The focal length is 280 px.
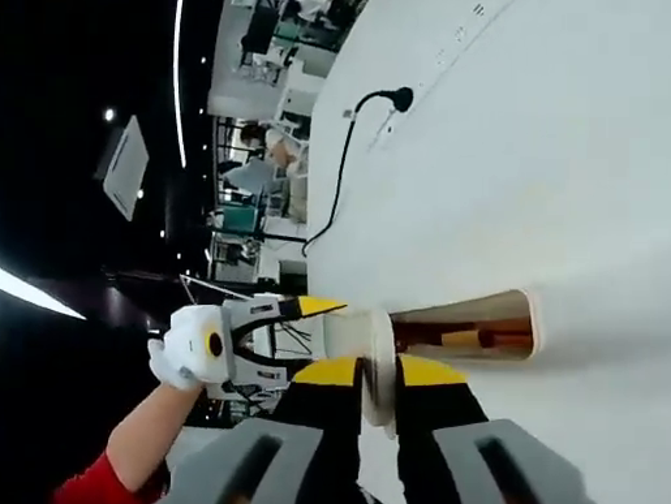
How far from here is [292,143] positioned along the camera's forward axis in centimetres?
223.1

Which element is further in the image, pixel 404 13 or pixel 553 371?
pixel 404 13

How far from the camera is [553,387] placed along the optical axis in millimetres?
128

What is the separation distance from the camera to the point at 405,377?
0.296 feet

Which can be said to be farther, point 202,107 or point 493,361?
point 202,107

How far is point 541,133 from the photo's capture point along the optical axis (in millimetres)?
150

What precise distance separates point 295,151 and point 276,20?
2620mm

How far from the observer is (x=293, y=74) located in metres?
3.283

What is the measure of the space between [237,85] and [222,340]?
6.433 metres

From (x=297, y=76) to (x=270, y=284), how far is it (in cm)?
355.6

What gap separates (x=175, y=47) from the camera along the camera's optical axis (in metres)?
3.049

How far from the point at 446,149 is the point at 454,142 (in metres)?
0.012

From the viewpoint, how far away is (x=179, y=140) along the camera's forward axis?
14.670 ft

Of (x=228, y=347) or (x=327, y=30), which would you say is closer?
(x=228, y=347)

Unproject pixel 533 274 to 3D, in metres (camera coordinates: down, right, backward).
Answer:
(0.018, 0.140, -0.159)

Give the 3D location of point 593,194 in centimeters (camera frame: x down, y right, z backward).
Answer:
(-3.4, 16.0, -11.3)

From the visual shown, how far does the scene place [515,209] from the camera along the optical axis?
177 mm
